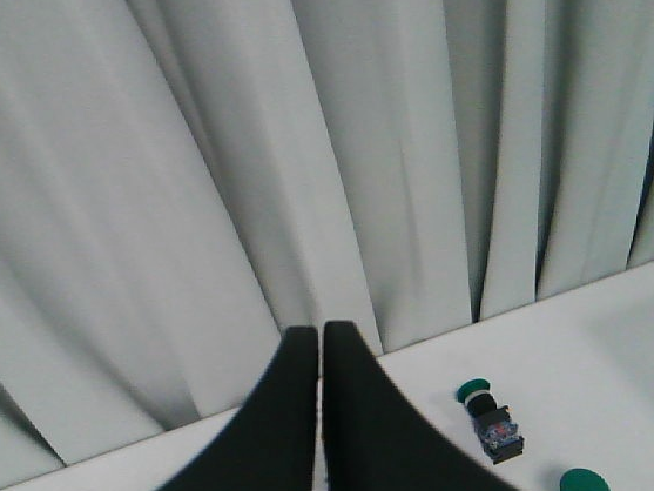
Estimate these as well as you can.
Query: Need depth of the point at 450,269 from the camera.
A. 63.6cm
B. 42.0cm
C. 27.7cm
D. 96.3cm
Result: A. 63.6cm
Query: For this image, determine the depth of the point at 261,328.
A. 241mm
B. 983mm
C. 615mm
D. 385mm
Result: C. 615mm
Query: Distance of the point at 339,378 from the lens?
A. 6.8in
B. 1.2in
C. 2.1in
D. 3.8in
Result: D. 3.8in
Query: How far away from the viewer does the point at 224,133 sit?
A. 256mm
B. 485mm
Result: B. 485mm
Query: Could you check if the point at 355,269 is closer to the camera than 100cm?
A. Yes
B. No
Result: A. Yes
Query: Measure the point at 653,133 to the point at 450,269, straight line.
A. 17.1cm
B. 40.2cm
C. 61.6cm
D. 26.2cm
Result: D. 26.2cm
